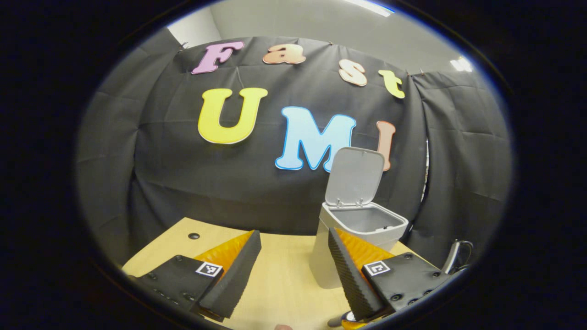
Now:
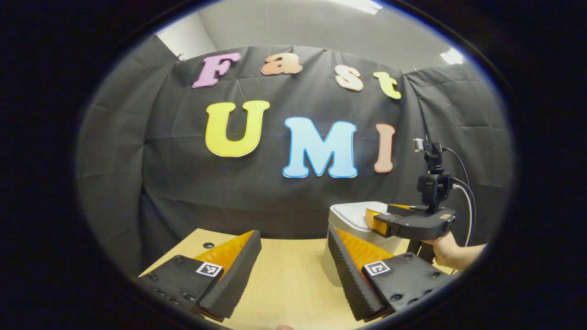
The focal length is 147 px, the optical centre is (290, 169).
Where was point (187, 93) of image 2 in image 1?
[186, 79]
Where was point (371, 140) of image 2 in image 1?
[370, 137]
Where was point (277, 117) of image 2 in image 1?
[274, 105]
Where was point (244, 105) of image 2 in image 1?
[241, 92]
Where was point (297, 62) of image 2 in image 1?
[301, 53]
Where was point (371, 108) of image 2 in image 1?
[373, 105]
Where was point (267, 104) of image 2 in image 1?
[265, 92]
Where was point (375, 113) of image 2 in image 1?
[377, 110]
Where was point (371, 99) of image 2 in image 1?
[374, 96]
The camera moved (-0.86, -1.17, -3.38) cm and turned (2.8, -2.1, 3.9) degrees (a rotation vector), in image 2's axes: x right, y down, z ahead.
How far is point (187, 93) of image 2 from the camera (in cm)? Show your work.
In image 1: (186, 79)
Lens distortion: too large to triangulate
Estimated depth ≈ 65.4 cm
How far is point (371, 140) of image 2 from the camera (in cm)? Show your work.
In image 1: (370, 137)
Lens distortion: too large to triangulate
Estimated depth ≈ 75.6 cm
